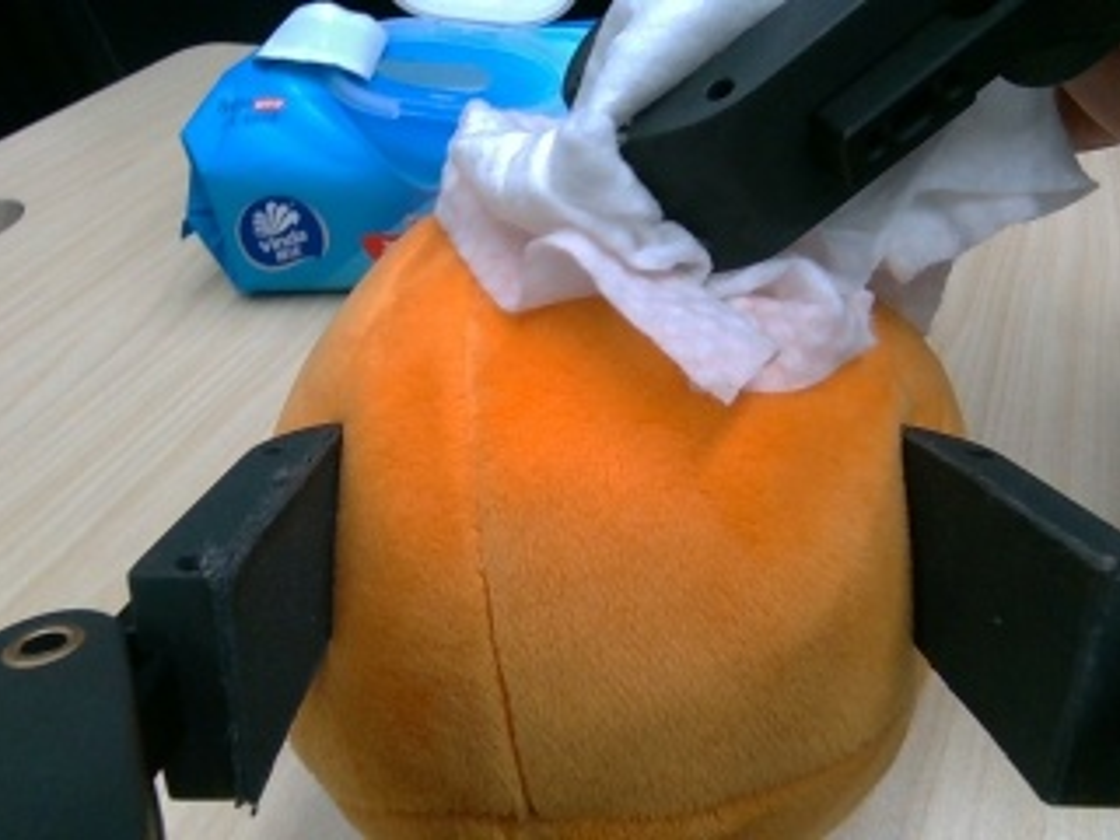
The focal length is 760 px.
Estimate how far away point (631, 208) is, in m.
0.08
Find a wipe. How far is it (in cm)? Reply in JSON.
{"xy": [565, 236], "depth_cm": 8.5}
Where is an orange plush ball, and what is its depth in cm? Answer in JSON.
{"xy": [624, 666], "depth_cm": 6.9}
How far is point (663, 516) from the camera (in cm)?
7.2
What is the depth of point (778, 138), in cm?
7.9
